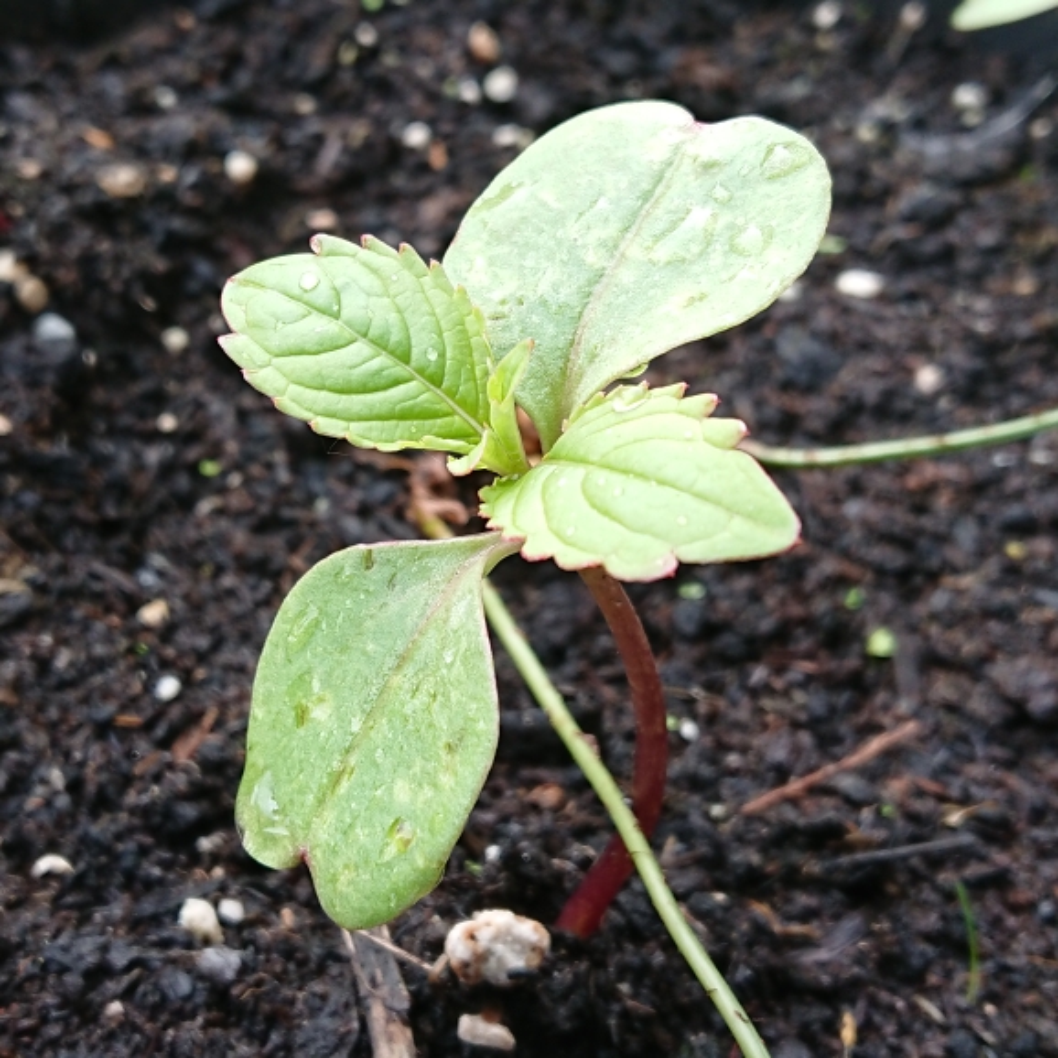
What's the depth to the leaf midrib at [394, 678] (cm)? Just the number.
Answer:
8.3
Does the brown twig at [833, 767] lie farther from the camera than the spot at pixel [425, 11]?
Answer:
No
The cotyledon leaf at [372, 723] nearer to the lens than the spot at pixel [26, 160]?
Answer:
Yes
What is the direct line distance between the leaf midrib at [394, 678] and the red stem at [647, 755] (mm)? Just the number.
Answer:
16
